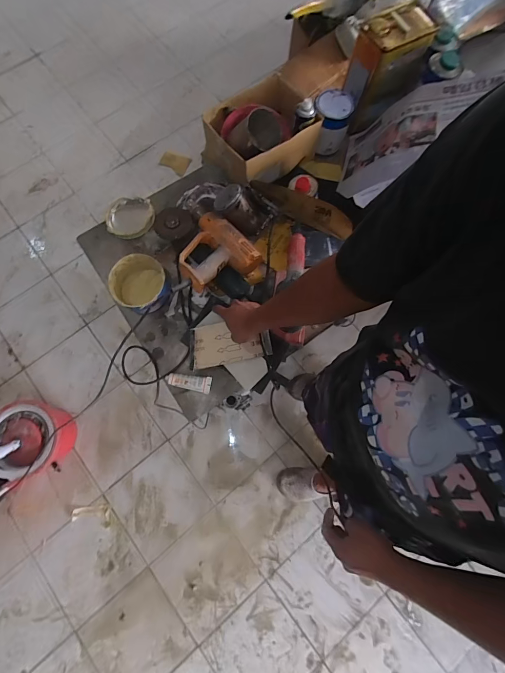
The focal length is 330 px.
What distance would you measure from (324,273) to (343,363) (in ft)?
0.654

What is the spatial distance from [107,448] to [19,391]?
448 mm

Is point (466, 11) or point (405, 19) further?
point (466, 11)

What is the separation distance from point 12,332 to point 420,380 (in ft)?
5.337

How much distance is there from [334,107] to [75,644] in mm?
1835

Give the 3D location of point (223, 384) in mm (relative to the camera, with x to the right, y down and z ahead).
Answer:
(-69, 111, 802)

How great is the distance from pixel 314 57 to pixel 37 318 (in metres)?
1.673

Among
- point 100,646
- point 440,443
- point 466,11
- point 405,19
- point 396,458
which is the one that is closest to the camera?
point 440,443

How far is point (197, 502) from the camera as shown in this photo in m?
1.289

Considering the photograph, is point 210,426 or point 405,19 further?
point 210,426

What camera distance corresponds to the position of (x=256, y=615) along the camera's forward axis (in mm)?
1229

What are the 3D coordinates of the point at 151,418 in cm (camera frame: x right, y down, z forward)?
(-40.3, 32.1, 135.6)

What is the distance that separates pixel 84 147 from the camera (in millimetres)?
1643

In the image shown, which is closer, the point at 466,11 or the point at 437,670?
the point at 437,670

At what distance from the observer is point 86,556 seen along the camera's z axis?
49.49 inches

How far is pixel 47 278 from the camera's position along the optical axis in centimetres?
148.8

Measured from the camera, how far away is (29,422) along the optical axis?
3.790 ft

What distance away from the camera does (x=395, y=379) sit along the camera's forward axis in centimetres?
37.2

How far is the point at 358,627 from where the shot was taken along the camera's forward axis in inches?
48.47

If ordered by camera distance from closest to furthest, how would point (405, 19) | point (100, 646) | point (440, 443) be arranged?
point (440, 443), point (405, 19), point (100, 646)

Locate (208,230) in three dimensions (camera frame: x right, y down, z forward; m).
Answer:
(-0.106, -0.256, 0.780)

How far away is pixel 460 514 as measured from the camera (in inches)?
12.56

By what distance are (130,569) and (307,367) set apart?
0.972m
